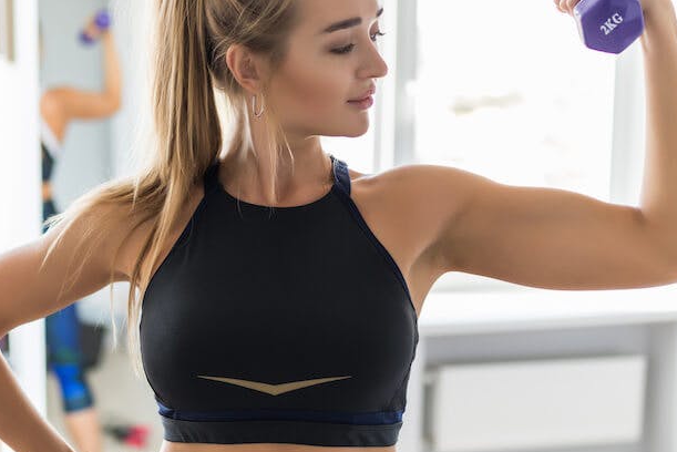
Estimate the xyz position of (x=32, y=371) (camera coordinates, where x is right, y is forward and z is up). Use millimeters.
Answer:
(-622, 2361, -296)

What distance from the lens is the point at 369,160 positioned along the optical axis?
3806 millimetres

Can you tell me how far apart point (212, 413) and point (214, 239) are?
18 centimetres

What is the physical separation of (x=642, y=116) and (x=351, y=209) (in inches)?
123

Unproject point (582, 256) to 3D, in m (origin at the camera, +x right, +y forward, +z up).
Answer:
(0.25, 1.21, -0.03)

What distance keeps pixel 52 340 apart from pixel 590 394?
2.16 meters

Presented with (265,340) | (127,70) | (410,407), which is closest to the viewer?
(265,340)

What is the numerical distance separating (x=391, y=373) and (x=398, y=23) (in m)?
2.71

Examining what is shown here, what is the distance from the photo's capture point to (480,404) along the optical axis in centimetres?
377

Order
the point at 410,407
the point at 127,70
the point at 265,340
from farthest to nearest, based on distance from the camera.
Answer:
the point at 410,407 > the point at 127,70 > the point at 265,340

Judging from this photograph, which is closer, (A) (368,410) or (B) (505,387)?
(A) (368,410)

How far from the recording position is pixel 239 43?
120cm

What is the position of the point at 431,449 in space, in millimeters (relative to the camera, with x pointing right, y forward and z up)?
(298, 3782, -717)

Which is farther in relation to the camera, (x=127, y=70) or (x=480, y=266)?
(x=127, y=70)

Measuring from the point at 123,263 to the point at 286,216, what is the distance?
188 mm

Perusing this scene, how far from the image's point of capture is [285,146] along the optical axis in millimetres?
1235

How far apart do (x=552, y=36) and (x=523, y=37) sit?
0.36 feet

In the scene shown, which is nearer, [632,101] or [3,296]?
[3,296]

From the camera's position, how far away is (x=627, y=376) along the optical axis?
12.9 feet

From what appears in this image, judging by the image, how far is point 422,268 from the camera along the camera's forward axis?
128 centimetres

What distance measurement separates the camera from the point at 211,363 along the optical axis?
45.4 inches

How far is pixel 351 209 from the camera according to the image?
1.22m

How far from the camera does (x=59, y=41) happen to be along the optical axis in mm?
2158
